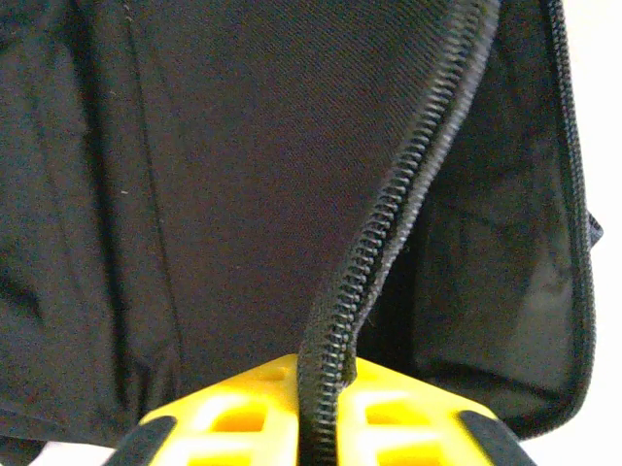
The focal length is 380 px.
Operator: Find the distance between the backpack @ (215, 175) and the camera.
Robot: 174 mm
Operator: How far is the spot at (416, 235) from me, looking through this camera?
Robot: 145 mm
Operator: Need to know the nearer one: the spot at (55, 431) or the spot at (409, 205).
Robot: the spot at (409, 205)
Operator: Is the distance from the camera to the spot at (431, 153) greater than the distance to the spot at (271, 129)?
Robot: nope
